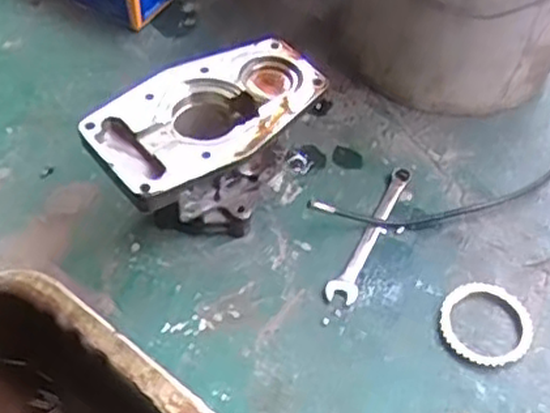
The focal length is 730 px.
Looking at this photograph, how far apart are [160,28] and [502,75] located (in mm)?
376

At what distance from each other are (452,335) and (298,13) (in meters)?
0.43

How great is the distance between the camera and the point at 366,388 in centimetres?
59.0

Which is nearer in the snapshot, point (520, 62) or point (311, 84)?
point (311, 84)

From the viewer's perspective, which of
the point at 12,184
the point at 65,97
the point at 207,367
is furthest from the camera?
the point at 65,97

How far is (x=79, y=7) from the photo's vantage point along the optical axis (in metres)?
0.82

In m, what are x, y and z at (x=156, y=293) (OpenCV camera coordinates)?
(-0.101, 0.074, 0.626)

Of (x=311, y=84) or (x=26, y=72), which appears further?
(x=26, y=72)

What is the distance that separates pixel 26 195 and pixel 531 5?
0.49 m

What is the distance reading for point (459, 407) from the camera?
57.9cm

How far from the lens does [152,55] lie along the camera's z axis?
31.75 inches

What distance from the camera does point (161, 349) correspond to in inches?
23.51

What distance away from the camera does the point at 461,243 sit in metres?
0.68

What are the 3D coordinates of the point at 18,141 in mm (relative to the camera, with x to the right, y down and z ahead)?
(-247, -62, 715)

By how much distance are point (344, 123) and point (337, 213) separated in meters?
0.14

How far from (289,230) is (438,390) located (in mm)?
192

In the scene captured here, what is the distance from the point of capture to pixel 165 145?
0.58m

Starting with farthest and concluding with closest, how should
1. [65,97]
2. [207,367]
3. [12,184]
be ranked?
[65,97]
[12,184]
[207,367]

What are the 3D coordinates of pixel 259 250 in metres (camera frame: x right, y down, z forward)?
(-0.014, 0.039, 0.657)

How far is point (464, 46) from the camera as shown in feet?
2.25

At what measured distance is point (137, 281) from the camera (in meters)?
0.63

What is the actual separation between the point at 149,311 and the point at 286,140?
22.9 cm

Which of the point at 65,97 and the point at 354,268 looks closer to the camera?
the point at 354,268
